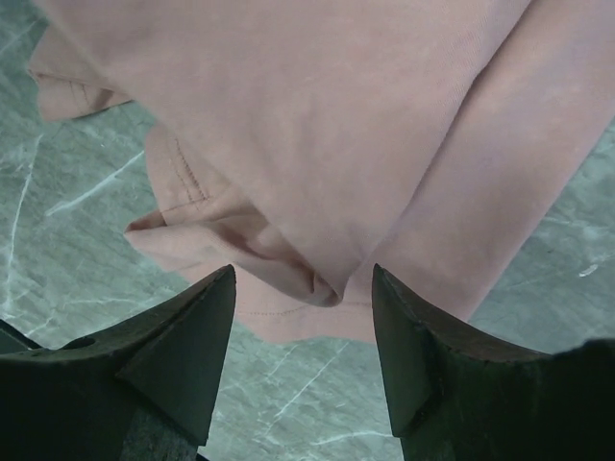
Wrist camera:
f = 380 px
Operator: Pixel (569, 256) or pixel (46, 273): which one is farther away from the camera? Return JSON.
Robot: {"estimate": "pixel (46, 273)"}
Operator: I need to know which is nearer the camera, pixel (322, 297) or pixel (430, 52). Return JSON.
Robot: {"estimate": "pixel (430, 52)"}
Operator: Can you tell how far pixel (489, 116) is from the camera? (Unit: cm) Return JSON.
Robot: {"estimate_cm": 16.3}
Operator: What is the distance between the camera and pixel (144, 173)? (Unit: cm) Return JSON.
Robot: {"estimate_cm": 20.1}
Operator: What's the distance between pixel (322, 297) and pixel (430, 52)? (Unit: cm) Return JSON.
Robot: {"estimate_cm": 10.4}
